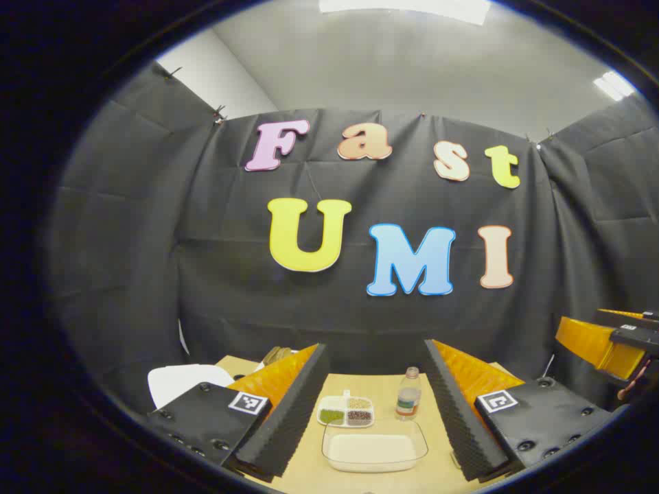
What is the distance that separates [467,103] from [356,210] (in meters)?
2.271

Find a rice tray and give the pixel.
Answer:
(374, 451)

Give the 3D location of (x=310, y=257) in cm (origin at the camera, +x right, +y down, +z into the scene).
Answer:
(-8.3, 5.2, 94.7)

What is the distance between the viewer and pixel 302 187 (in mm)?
994

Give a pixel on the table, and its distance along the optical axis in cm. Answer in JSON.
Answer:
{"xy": [382, 384], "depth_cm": 70.7}

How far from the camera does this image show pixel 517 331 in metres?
0.725

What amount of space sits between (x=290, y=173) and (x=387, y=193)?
0.481m

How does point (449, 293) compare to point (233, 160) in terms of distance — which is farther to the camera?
point (233, 160)

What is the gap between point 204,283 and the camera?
0.979 metres

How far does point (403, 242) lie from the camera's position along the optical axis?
896 mm

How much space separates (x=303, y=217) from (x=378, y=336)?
2.271 feet

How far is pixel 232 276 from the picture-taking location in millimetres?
977

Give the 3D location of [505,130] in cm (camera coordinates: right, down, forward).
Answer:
(207.1, -172.2, 167.8)

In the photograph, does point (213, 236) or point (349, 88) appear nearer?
point (213, 236)

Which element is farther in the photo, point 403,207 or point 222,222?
point 222,222

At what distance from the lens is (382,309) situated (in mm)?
889

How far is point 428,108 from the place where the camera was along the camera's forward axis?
189.5cm

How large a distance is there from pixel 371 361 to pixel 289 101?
3217 mm

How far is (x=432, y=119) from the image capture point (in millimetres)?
920
